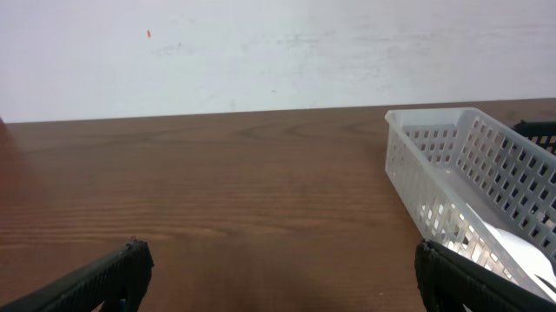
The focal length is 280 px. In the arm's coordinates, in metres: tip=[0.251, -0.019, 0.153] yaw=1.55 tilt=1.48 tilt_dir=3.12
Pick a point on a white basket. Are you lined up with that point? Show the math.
White basket: pixel (464, 165)
Where the gripper would land if lowered vertically: below the image
Error right in the image ≈ 0.258 m
Error up in the image ≈ 0.263 m
Image right, in the arm's axes = (cos(yaw), sin(yaw)) = (cos(1.55), sin(1.55)) = (0.021, 1.000)
Image up, in the arm's axes = (-sin(yaw), cos(yaw)) = (-1.000, 0.021)
Move = error right · image right + error up · image up = 0.258 · (0.021, 1.000) + 0.263 · (-1.000, 0.021) = (-0.258, 0.264) m
Goal = tip + move = (0.251, -0.019) + (-0.258, 0.264) = (-0.007, 0.245) m
Length of the move = √((-0.258)² + 0.264²) = 0.369 m
Lined up (within 0.02 m)? 0.369 ≥ 0.02, so no
